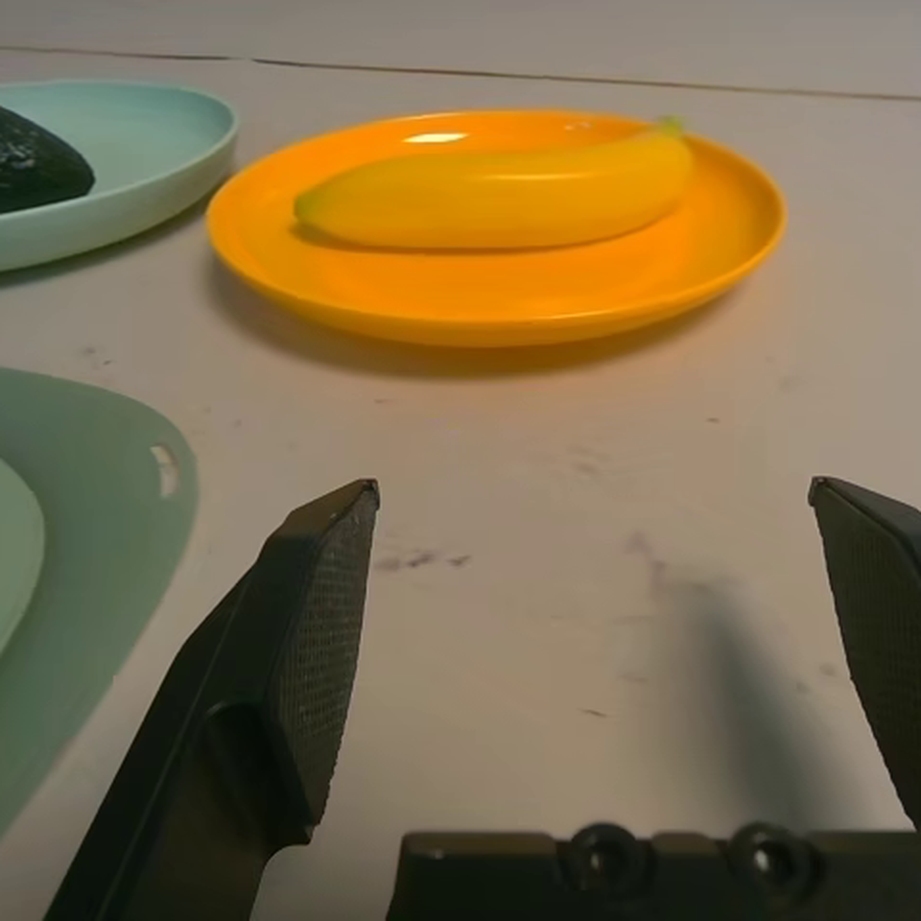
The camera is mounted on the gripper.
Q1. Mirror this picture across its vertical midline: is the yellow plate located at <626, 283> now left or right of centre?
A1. left

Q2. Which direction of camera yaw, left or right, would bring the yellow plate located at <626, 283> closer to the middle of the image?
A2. right

